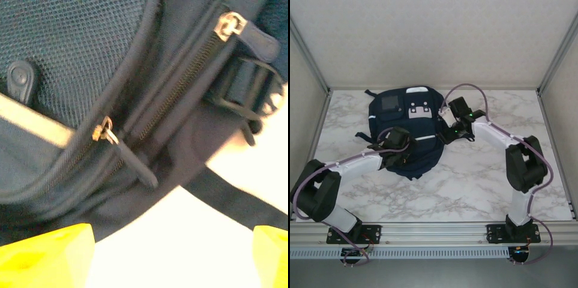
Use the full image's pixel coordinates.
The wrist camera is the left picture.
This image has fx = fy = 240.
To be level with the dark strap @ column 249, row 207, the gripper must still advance 6.7 centimetres.
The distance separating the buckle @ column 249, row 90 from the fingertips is 8.7 centimetres.
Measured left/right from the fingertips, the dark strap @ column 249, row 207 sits 5.6 centimetres right.
